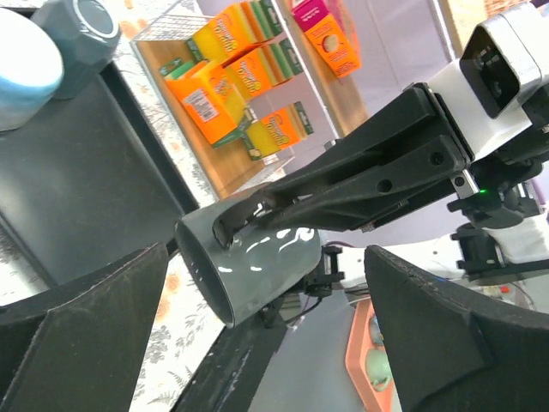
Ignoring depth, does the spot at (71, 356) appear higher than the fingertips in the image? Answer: Nope.
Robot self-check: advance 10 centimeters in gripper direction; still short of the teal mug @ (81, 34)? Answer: Yep.
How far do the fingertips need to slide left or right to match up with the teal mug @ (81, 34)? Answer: 18.9 centimeters to the left, approximately.
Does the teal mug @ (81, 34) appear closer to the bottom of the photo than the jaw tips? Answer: Nope.
